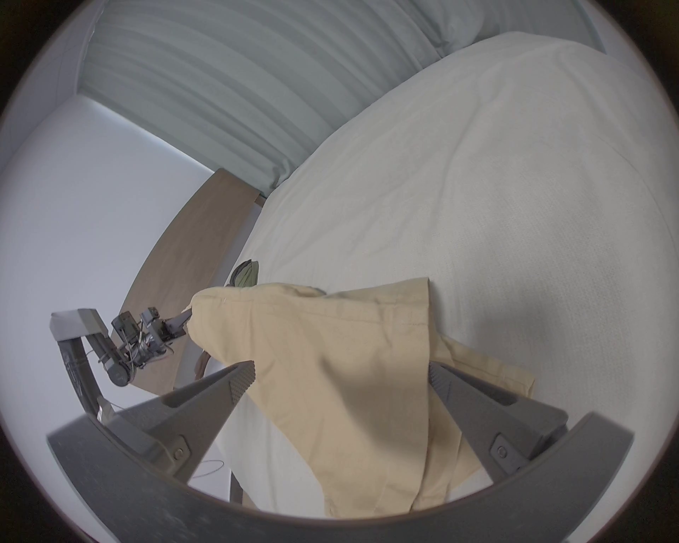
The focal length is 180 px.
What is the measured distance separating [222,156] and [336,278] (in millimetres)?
1424

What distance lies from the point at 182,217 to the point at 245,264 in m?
0.743

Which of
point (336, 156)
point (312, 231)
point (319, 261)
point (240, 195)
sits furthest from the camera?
point (240, 195)

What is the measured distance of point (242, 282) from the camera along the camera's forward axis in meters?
0.545

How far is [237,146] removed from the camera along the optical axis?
3.308ft

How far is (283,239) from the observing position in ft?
1.740

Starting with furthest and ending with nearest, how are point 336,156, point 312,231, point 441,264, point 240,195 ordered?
point 240,195, point 336,156, point 312,231, point 441,264

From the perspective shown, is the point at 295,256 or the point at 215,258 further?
the point at 215,258

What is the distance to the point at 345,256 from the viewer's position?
26.1 centimetres

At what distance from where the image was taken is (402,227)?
0.202 metres

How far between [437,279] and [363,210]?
0.588ft

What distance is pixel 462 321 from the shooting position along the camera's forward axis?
11.7 cm

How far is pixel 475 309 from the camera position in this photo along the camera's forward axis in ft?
0.369

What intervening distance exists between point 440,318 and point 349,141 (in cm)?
67.9

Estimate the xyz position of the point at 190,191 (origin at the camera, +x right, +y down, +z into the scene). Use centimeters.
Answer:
(-105.9, -57.5, 102.4)

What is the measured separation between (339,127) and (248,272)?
0.983 m

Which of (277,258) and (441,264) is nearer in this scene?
(441,264)

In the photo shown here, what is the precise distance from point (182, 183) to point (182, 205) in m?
0.194

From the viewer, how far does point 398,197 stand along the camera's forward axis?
23.1 centimetres

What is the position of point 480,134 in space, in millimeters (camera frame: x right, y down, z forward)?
(185, -179, 165)

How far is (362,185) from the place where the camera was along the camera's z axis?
0.328m

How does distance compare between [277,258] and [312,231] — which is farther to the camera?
[277,258]

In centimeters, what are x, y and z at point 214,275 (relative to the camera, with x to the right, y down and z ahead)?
(-75.0, 2.2, 98.0)
